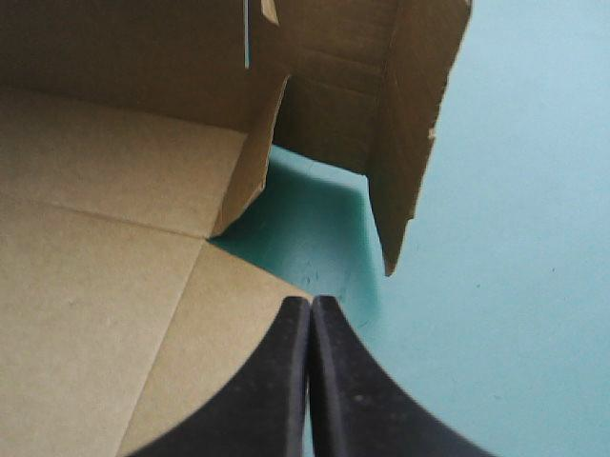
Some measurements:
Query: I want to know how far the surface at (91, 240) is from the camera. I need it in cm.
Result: 33.7 cm
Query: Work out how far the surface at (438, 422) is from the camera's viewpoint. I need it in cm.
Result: 6.9 cm
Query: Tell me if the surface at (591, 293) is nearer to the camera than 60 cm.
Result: yes
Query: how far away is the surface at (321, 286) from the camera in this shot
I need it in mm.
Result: 329 mm
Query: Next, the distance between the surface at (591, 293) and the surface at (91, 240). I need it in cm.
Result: 35.2 cm
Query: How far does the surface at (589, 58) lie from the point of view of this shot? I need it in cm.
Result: 47.9 cm
